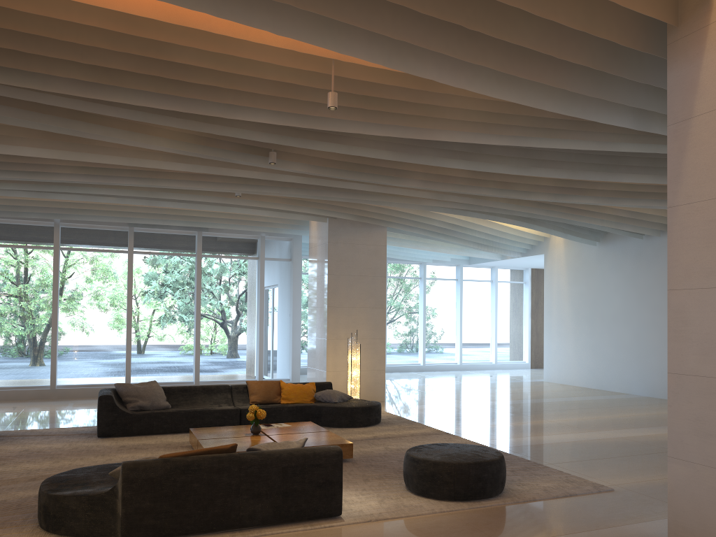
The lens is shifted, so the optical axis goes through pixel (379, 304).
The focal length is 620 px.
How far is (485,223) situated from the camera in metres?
14.4

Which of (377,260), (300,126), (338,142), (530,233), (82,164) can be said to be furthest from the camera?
(530,233)

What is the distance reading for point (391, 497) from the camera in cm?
563

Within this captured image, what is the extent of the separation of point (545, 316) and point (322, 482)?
13127 millimetres

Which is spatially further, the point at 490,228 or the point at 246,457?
the point at 490,228

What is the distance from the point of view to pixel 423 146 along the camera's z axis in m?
7.35

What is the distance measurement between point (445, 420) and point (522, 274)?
41.5 feet

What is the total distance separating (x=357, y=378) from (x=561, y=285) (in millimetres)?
7731

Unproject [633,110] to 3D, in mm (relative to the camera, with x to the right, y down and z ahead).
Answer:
(2456, -1880, 6004)

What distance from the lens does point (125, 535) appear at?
4.36 meters

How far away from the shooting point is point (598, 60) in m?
5.01

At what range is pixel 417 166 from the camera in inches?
334

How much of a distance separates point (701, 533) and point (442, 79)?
386 centimetres

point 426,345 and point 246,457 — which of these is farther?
point 426,345

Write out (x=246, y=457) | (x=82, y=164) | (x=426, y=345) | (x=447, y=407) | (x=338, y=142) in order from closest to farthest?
(x=246, y=457) → (x=338, y=142) → (x=82, y=164) → (x=447, y=407) → (x=426, y=345)

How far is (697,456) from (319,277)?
8.88m

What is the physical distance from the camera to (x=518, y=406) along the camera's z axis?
11892mm

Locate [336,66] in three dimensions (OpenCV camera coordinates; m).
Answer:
(-0.39, -2.15, 5.61)

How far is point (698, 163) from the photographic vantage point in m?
4.47

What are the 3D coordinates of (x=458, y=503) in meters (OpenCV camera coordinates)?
(0.69, 1.76, 5.46)

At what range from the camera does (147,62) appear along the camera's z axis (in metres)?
5.21

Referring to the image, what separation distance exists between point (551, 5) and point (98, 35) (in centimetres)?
346

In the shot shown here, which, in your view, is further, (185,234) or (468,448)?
(185,234)
